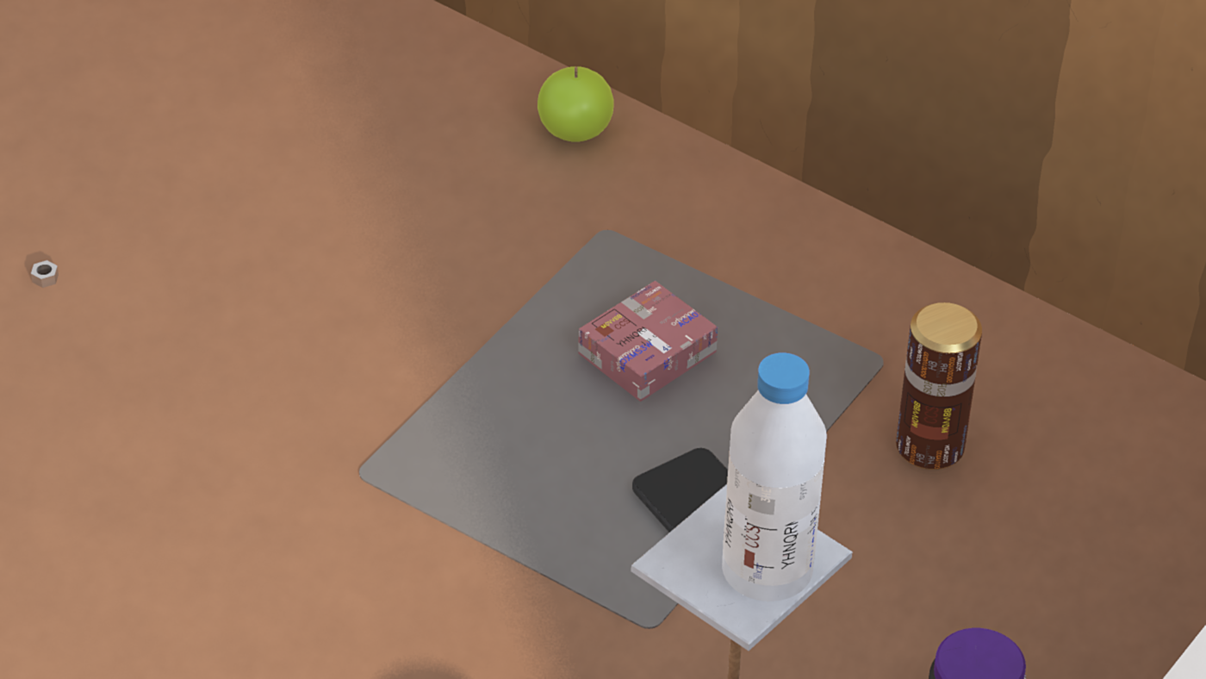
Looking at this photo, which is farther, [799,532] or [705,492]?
[705,492]

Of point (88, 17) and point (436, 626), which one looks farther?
point (88, 17)

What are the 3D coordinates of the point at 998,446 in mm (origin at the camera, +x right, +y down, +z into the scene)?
(306, 83, 2287)

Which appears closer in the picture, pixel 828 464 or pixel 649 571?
pixel 649 571

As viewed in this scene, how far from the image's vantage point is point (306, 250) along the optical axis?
7.983 feet

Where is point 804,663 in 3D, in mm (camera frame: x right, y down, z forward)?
(145, 233, 2131)

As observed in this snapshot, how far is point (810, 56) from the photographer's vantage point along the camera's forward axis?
8.728 feet

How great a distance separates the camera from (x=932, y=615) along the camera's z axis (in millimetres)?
2164

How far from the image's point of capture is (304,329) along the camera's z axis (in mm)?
2367

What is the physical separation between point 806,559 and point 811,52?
0.912m

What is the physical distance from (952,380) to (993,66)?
1.411 ft

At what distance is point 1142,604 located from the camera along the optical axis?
217.5 centimetres

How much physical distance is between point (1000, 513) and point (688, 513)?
23.7 cm

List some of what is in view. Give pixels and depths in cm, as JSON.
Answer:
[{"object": "box", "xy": [648, 340], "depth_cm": 232.0}, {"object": "bottle", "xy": [773, 484], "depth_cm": 177.4}]

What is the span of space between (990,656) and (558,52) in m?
1.041

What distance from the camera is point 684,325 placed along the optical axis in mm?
2333

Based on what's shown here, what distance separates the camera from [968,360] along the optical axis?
2.188 m

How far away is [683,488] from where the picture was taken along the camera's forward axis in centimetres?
223.7
